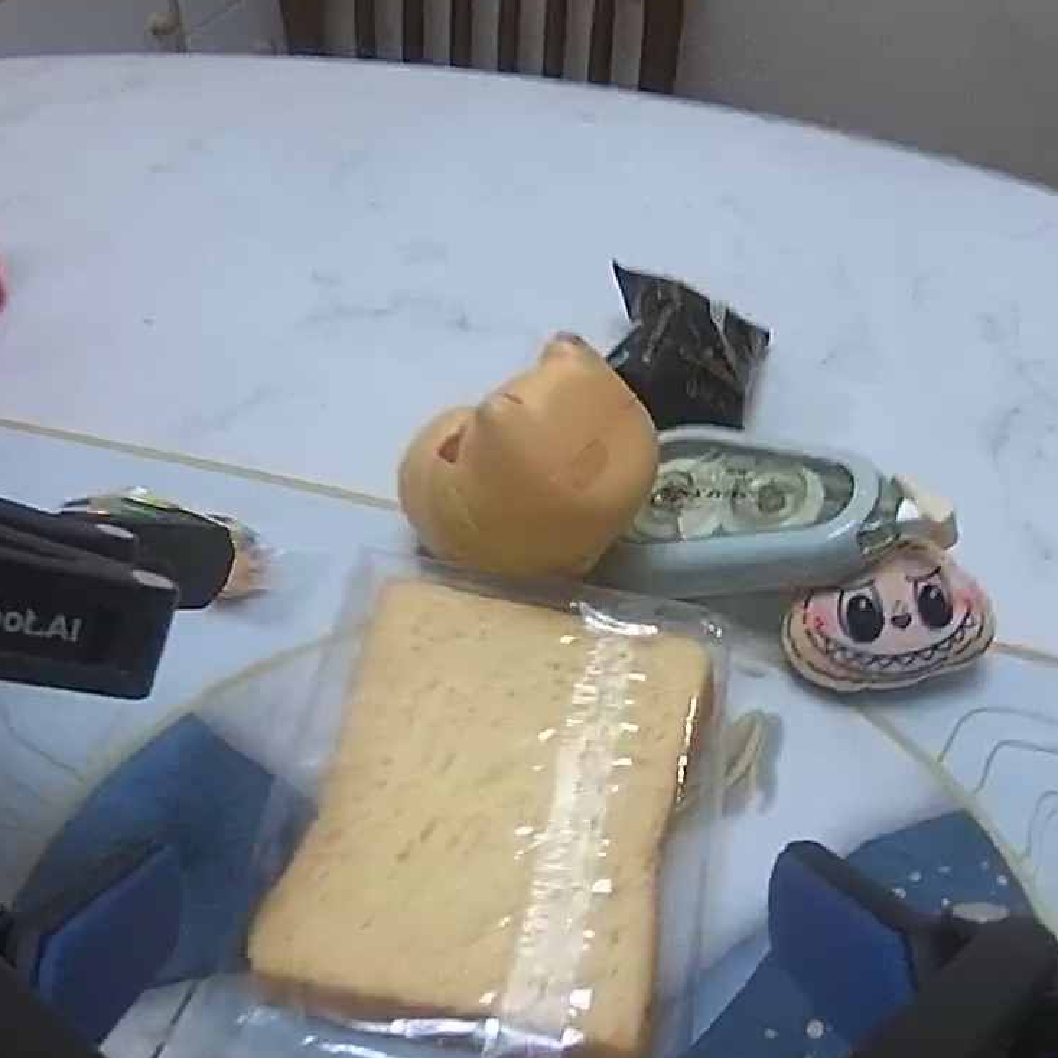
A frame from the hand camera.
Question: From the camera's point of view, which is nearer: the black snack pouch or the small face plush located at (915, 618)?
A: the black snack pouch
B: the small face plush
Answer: B

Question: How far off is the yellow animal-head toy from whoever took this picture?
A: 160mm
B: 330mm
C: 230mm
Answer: C

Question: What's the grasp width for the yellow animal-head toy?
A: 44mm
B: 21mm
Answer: A

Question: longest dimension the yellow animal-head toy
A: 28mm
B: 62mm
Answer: B

